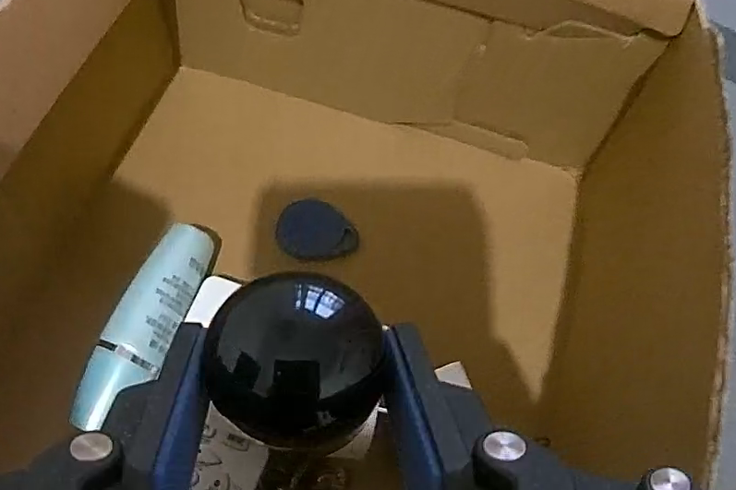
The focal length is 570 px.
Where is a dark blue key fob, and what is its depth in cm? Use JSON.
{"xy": [316, 232], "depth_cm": 23.1}
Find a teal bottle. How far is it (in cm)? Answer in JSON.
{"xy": [148, 319], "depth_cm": 19.3}
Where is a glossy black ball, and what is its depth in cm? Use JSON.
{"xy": [295, 361], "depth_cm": 10.3}
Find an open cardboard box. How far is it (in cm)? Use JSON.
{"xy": [693, 199], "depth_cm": 13.0}
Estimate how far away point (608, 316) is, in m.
0.17
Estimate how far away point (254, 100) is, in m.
0.27
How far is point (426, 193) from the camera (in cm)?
24.2
